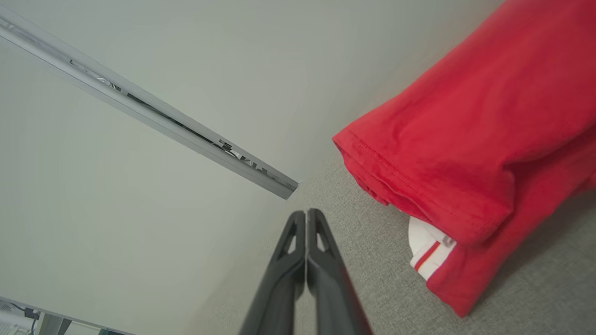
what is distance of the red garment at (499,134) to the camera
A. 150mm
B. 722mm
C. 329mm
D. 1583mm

A

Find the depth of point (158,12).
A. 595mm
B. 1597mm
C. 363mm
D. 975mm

A

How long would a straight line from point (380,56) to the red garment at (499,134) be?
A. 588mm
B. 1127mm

A

